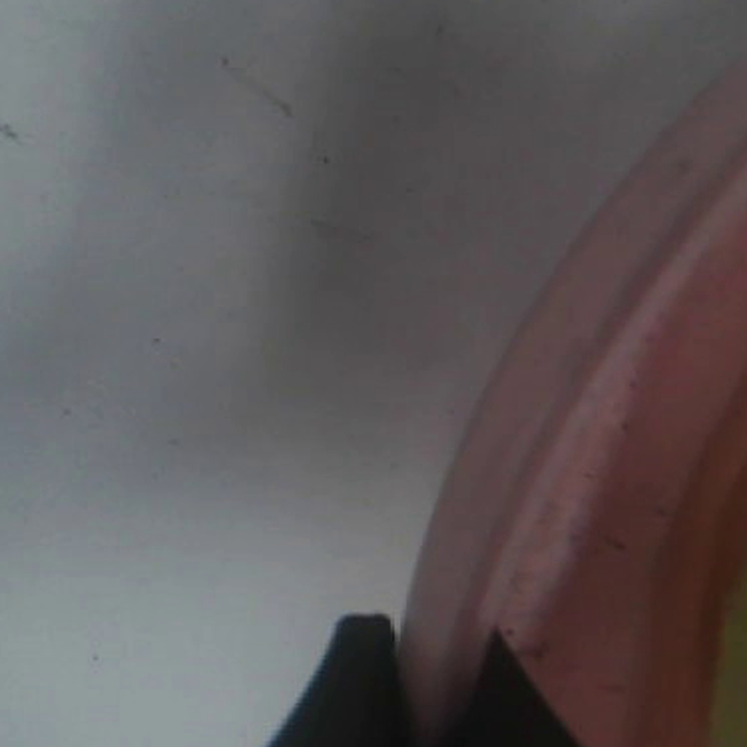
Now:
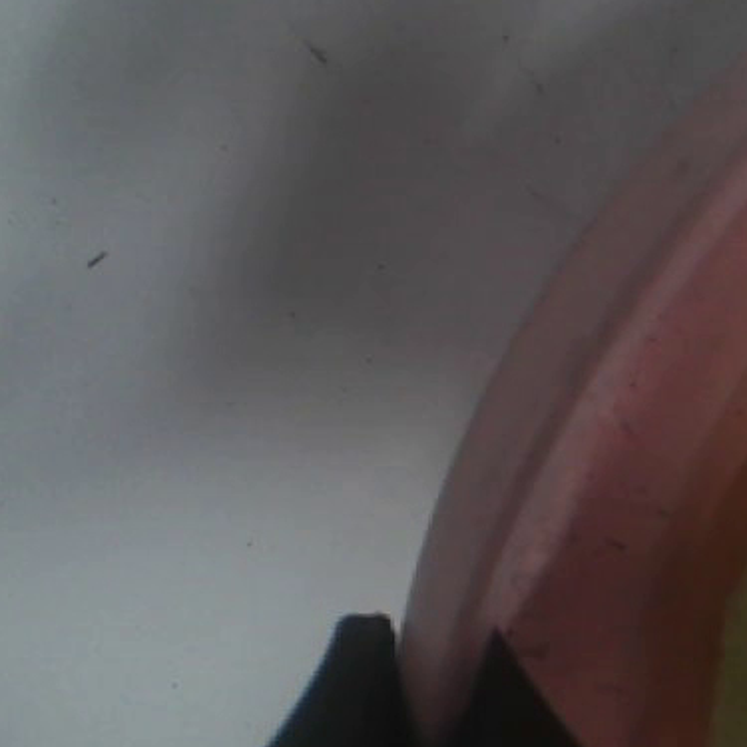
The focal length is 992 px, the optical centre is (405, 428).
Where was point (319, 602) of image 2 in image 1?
[186, 704]
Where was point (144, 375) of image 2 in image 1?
out of view
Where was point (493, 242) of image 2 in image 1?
[275, 288]
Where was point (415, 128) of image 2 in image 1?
[142, 185]
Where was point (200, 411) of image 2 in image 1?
out of view
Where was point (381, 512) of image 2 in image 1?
[230, 598]
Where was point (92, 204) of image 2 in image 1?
out of view
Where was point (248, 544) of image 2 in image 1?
[83, 661]
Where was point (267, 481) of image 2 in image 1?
[85, 591]
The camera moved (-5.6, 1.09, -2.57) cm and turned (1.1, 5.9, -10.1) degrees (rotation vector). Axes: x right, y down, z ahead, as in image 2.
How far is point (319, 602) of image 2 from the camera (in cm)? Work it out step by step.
In image 1: (186, 704)
Lens distortion: small
Corrected for the turn = (186, 704) rotated by (-1.1, -5.9, 10.1) degrees = (26, 680)
Shift in x = 26 - 319 = -293 px
Pixels from centre = 26 - 405 = -379 px
Depth = (focal length × move right - pixels from centre × move ahead) / shift = (992 × (-5.6) - (-379) × (-2.57)) / (-293) = (-5555.2 - 974.03) / (-293) = -6529.23 / (-293) = 22.3 cm
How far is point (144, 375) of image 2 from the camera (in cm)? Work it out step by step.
In image 1: out of view, so can't triangulate
Estimated depth ≈ 19.0 cm
